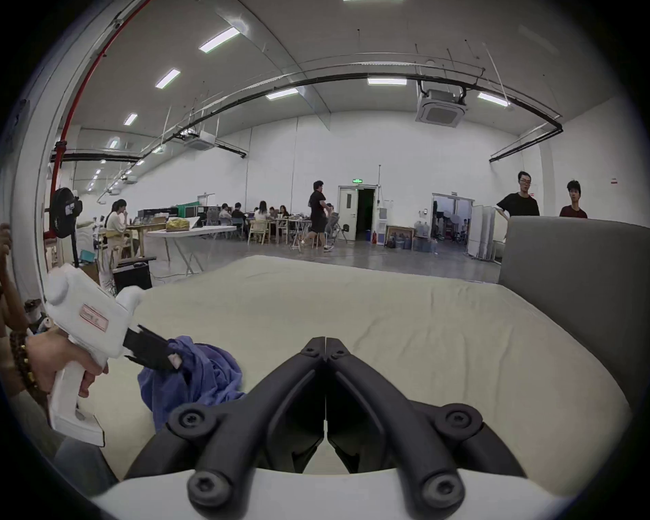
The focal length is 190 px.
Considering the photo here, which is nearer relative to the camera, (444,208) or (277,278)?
(277,278)

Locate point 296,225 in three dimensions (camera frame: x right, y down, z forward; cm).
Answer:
(-82.9, -101.5, 562.0)

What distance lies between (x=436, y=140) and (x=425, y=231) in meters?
3.611

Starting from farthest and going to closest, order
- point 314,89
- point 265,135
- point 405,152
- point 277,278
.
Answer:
point 265,135
point 405,152
point 314,89
point 277,278

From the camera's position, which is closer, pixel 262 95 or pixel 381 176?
pixel 262 95

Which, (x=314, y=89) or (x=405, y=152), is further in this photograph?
(x=405, y=152)

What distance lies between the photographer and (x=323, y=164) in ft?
23.323

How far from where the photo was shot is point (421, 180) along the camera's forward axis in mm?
6187

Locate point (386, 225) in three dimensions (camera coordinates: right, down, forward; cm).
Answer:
(222.3, -125.7, 671.4)

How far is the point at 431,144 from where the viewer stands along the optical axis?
571.3 cm

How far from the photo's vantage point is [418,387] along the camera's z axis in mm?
329

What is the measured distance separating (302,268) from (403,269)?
9.731 feet

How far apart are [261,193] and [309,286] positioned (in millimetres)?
8286

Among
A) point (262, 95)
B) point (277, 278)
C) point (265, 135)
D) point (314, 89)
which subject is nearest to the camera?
point (277, 278)

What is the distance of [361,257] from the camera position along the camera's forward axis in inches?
181.45

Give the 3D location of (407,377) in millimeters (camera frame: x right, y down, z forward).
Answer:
(186, 266, 361)

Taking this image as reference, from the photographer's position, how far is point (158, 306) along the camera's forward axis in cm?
56.0

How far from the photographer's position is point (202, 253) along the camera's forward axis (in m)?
3.983

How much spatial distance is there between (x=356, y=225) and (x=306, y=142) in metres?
4.025

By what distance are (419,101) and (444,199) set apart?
4.886m

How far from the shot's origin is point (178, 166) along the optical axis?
29.829 feet

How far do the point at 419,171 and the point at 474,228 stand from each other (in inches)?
113.41

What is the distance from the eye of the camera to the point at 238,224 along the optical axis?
18.497 feet
